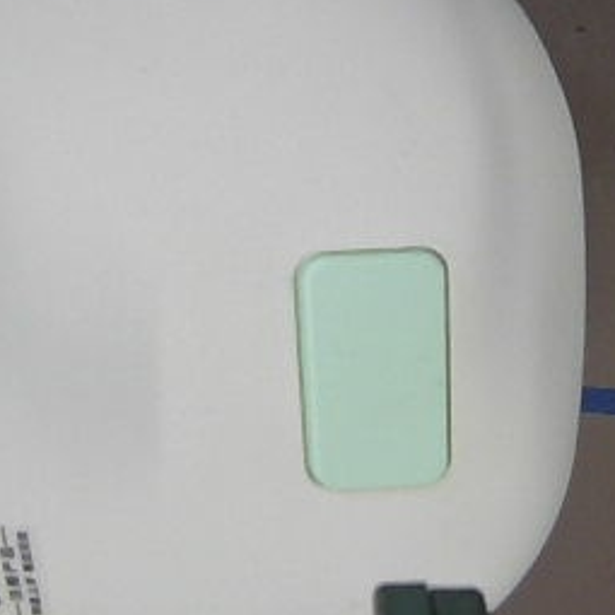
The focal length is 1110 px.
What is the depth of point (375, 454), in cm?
19.6
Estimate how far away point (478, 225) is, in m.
0.186
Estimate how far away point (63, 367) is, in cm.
19.2
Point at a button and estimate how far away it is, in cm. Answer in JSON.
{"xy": [377, 362], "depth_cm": 19.0}
